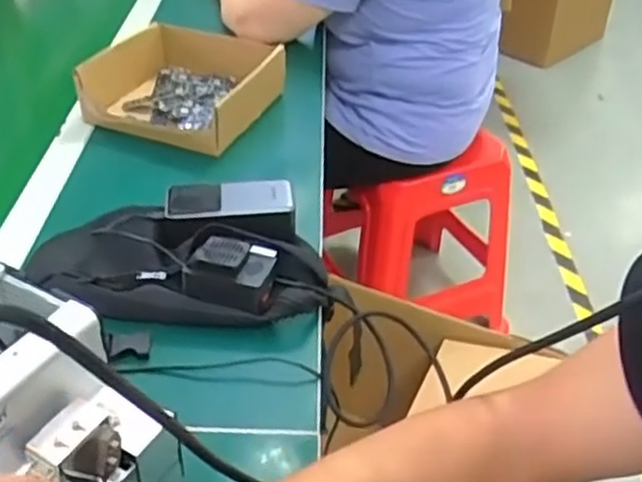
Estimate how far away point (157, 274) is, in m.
0.682
